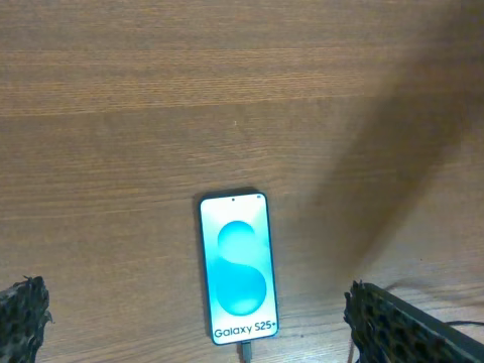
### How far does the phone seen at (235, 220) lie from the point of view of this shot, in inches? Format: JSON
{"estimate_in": 13.9}

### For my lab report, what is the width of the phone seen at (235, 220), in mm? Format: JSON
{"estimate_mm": 75}

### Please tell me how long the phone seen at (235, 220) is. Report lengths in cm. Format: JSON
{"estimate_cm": 15.9}

